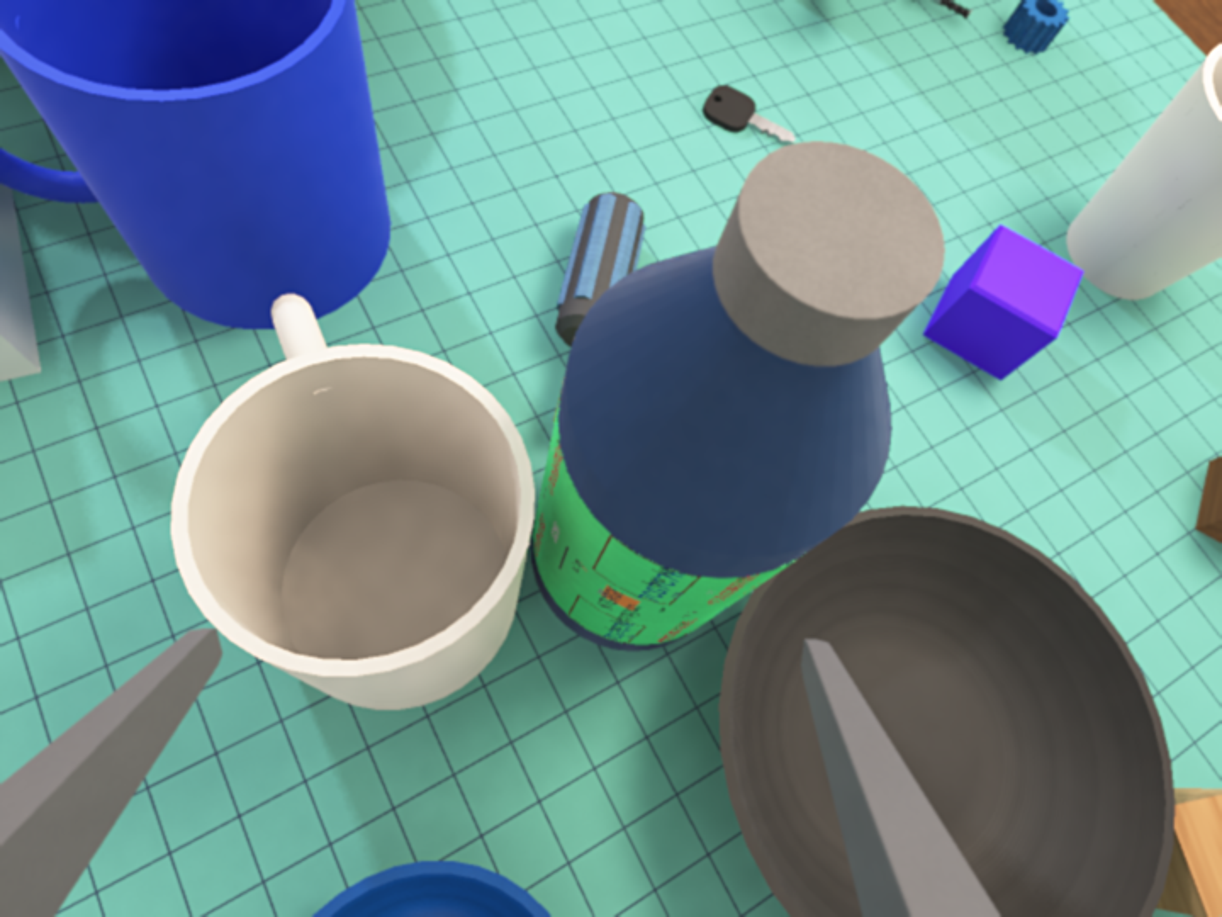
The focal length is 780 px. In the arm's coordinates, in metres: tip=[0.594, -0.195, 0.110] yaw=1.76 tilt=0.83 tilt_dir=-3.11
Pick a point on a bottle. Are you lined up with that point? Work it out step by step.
Bottle: at (732, 399)
Where the gripper would land if it went straight down: (494, 714)
Error right in the picture ≈ 0.033 m
Error up in the picture ≈ 0.039 m
Picture right, in the arm's axes = (cos(yaw), sin(yaw)) = (cos(1.76), sin(1.76)) = (-0.188, 0.982)
Picture up, in the arm's axes = (-sin(yaw), cos(yaw)) = (-0.982, -0.188)
Move = error right · picture right + error up · picture up = 0.033 · (-0.188, 0.982) + 0.039 · (-0.982, -0.188) = (-0.045, 0.025) m
Goal = tip + move = (0.594, -0.195) + (-0.045, 0.025) = (0.549, -0.170) m
Length of the move = √((-0.045)² + 0.025²) = 0.051 m
Lined up (within 0.02 m)? 0.051 ≥ 0.02, so no
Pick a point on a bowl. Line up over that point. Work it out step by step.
Bowl: at (963, 712)
Where the gripper would land if it went straight down: (494, 714)
Error right in the picture ≈ 0.153 m
Error up in the picture ≈ 0.006 m
Picture right, in the arm's axes = (cos(yaw), sin(yaw)) = (cos(1.76), sin(1.76)) = (-0.188, 0.982)
Picture up, in the arm's axes = (-sin(yaw), cos(yaw)) = (-0.982, -0.188)
Move = error right · picture right + error up · picture up = 0.153 · (-0.188, 0.982) + 0.006 · (-0.982, -0.188) = (-0.035, 0.149) m
Goal = tip + move = (0.594, -0.195) + (-0.035, 0.149) = (0.559, -0.046) m
Length of the move = √((-0.035)² + 0.149²) = 0.153 m
Already lined up (within 0.02 m)? 0.153 ≥ 0.02, so no
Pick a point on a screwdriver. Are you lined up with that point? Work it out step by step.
Screwdriver: at (598, 257)
Where the gripper would land if it went straight down: (494, 714)
Error right in the picture ≈ 0.024 m
Error up in the picture ≈ 0.154 m
Picture right, in the arm's axes = (cos(yaw), sin(yaw)) = (cos(1.76), sin(1.76)) = (-0.188, 0.982)
Picture up, in the arm's axes = (-sin(yaw), cos(yaw)) = (-0.982, -0.188)
Move = error right · picture right + error up · picture up = 0.024 · (-0.188, 0.982) + 0.154 · (-0.982, -0.188) = (-0.156, -0.005) m
Goal = tip + move = (0.594, -0.195) + (-0.156, -0.005) = (0.438, -0.200) m
Length of the move = √((-0.156)² + (-0.005)²) = 0.156 m
Lined up (within 0.02 m)? 0.156 ≥ 0.02, so no
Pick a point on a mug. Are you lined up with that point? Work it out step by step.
Mug: at (357, 518)
Where the gripper would land if it went straight down: (494, 714)
Error right in the picture ≈ -0.048 m
Error up in the picture ≈ 0.058 m
Picture right, in the arm's axes = (cos(yaw), sin(yaw)) = (cos(1.76), sin(1.76)) = (-0.188, 0.982)
Picture up, in the arm's axes = (-sin(yaw), cos(yaw)) = (-0.982, -0.188)
Move = error right · picture right + error up · picture up = -0.048 · (-0.188, 0.982) + 0.058 · (-0.982, -0.188) = (-0.048, -0.058) m
Goal = tip + move = (0.594, -0.195) + (-0.048, -0.058) = (0.546, -0.253) m
Length of the move = √((-0.048)² + (-0.058)²) = 0.075 m
Lined up (within 0.02 m)? 0.075 ≥ 0.02, so no
